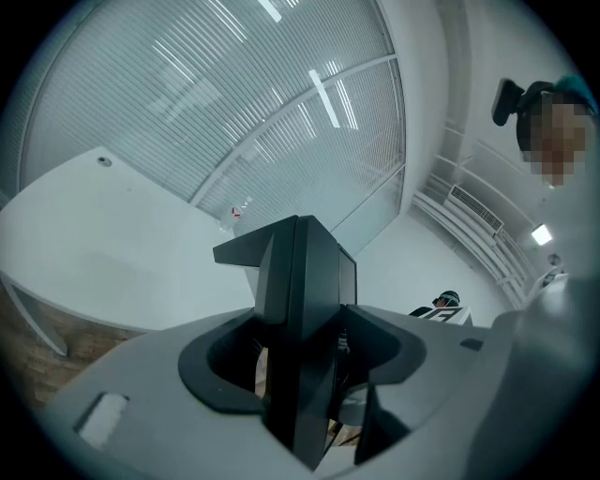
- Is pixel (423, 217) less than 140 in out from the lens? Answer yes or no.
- Yes.
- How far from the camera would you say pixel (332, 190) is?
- In camera coordinates, pixel (332, 190) has a depth of 109.4 cm.
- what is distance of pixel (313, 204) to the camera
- Relative to the camera, pixel (313, 204) sits at a depth of 109.8 cm.
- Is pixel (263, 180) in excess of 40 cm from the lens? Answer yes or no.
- Yes.
